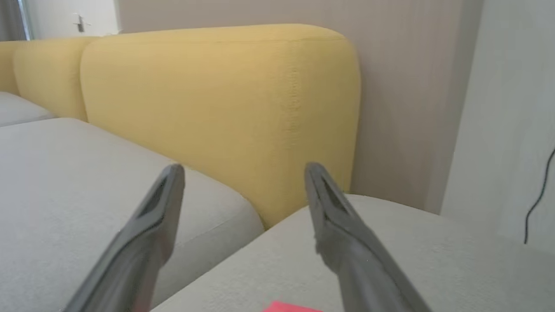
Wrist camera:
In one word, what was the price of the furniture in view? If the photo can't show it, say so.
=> Unknown
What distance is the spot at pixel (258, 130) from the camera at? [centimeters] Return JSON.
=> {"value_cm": 65.3}
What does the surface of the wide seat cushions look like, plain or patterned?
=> Plain, with a fabric texture
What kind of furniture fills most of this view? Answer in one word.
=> Sofa
